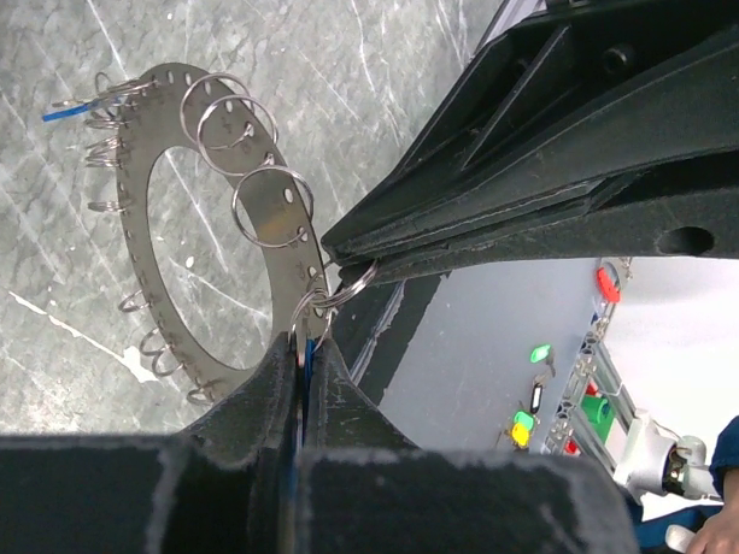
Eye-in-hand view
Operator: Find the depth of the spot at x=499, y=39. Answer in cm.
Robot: 14.3
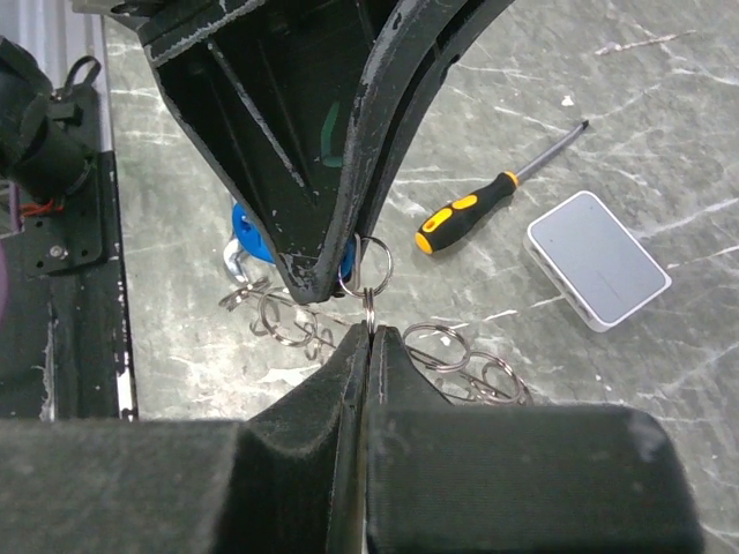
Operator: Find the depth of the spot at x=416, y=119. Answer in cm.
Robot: 13.7
